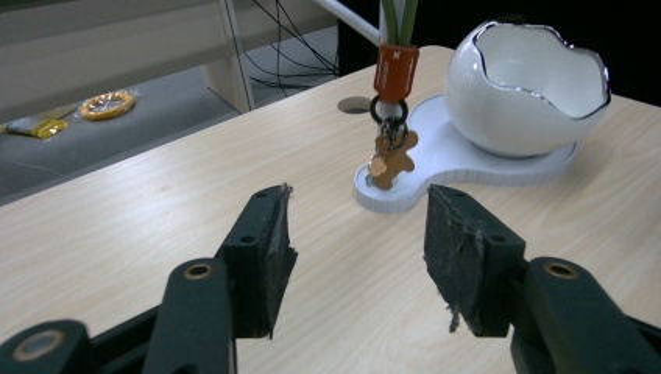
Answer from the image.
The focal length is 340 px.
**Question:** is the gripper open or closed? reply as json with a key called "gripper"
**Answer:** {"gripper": "open"}

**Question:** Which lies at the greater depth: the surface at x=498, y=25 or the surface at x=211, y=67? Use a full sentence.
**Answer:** Comparing how far the surface at x=498, y=25 and the surface at x=211, y=67 are from the camera, the farther is the surface at x=211, y=67.

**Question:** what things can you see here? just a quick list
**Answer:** gripper jaws, wooden table, white bowl, pale tray, bear-shaped keychain, cables, packaged items on the floor

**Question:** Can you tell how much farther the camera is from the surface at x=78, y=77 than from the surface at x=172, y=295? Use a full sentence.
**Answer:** Taking the surface at x=172, y=295 as the reference, the surface at x=78, y=77 is farther away by 51.5 inches.

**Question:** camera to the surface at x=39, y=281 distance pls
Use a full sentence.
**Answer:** The estimated depth of the surface at x=39, y=281 from the camera is 10.4 inches.

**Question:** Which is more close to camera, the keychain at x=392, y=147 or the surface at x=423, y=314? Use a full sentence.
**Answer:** Comparing how far the keychain at x=392, y=147 and the surface at x=423, y=314 are from the camera, the nearer is the surface at x=423, y=314.

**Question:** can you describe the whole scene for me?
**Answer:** a dark gripper reaches over a light wood table, where a glossy white bowl with a wavy silver rim sits on a pale curved tray. a keychain with a reddish-orange strap and a brown bear-shaped charm hangs by the other end of the tray. behind the table there are some black cables and a couple of yellowish packaged things on the grey floor.

